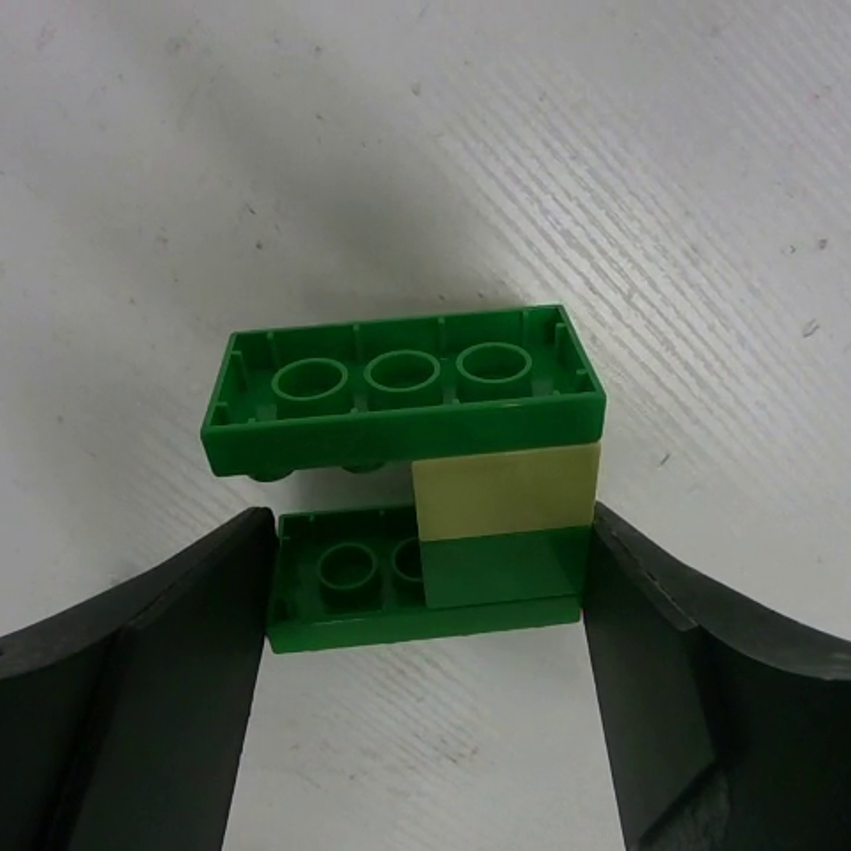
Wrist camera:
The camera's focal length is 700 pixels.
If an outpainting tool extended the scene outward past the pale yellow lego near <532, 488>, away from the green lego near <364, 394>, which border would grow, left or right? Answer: Right
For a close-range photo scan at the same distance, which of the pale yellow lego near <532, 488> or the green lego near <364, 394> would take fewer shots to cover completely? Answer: The pale yellow lego
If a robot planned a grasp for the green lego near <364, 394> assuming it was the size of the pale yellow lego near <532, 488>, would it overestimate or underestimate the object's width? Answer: Underestimate
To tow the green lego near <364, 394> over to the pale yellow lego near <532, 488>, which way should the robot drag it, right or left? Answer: Right
